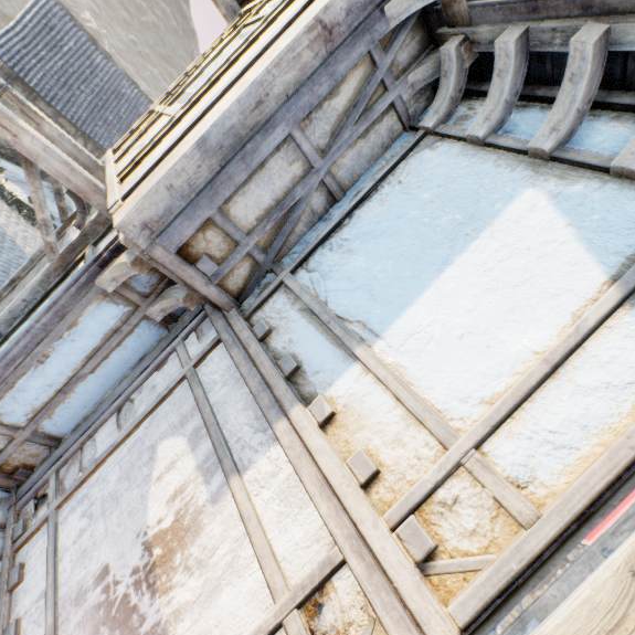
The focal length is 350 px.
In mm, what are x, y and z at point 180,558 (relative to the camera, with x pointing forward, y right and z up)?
(2318, -896, -1571)

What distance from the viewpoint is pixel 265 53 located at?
2.77 meters

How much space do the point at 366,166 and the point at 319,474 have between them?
261 cm

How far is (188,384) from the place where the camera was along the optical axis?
3122 millimetres

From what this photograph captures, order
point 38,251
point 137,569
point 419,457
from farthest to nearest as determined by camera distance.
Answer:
point 38,251, point 137,569, point 419,457

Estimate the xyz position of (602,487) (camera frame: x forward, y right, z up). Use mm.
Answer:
(1414, 1138, -679)

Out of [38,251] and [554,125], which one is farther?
[38,251]

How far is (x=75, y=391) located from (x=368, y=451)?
3162mm

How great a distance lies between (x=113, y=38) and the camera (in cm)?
6331

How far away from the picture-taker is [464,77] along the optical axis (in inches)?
113

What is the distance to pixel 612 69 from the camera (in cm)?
216

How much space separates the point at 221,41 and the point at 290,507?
574cm

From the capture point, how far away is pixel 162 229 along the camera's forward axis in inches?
107

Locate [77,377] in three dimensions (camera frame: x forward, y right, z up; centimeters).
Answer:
(349, -236, -59)

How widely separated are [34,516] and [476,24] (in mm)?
5669

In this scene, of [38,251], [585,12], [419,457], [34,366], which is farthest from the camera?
[38,251]

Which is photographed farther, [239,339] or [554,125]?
[239,339]

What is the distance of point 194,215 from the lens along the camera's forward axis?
2710 millimetres

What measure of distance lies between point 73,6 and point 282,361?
80348mm

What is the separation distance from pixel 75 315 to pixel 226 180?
1.89 meters

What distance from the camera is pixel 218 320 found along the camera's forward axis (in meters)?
3.26

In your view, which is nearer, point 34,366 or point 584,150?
point 584,150

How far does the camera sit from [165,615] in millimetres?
2179
